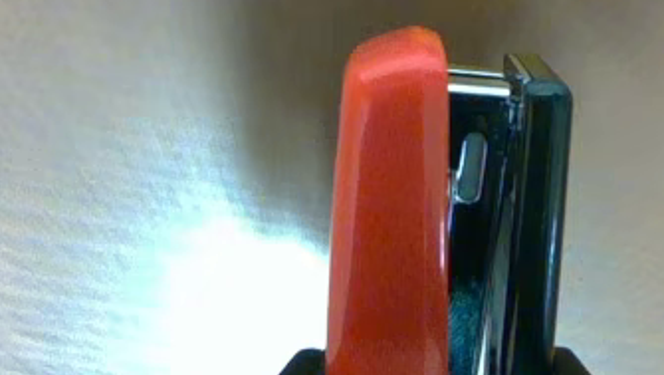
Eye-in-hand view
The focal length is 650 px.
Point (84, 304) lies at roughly 15.6 centimetres from the camera.
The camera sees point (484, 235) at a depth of 8.0 centimetres.
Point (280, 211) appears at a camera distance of 14.8 centimetres.
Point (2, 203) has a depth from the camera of 15.1 centimetres.
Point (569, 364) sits 8.5 centimetres from the camera.
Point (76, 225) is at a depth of 15.1 centimetres.
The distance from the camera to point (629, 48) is 13.5 centimetres.
